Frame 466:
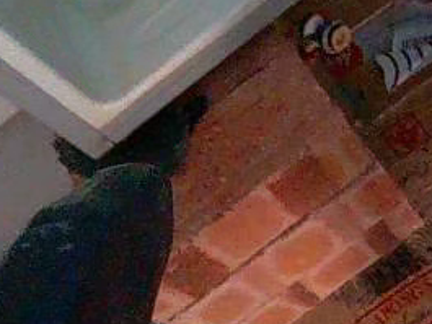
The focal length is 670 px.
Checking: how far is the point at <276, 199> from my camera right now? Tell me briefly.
Around 46.2 centimeters.
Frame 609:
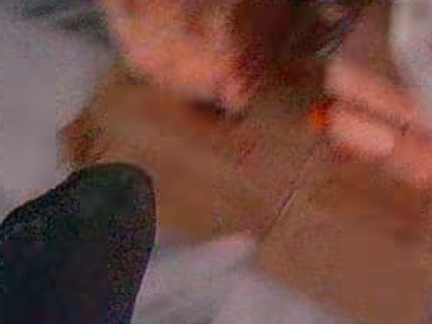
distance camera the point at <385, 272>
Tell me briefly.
It's about 84.2 centimeters away.
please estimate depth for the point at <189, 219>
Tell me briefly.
Maybe 92.1 centimeters.
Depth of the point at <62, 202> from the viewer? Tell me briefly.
Maybe 8.4 centimeters.
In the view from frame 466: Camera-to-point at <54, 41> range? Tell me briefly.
The camera is 48.0 centimeters from the point at <54, 41>.
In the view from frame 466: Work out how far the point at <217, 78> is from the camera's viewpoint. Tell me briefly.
I'd estimate 50.6 centimeters.
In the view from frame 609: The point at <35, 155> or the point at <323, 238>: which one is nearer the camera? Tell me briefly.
The point at <323, 238>.
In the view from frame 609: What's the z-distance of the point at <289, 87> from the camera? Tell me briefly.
That's 100.3 centimeters.
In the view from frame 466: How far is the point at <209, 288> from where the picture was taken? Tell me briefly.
Looks like 50.4 centimeters.
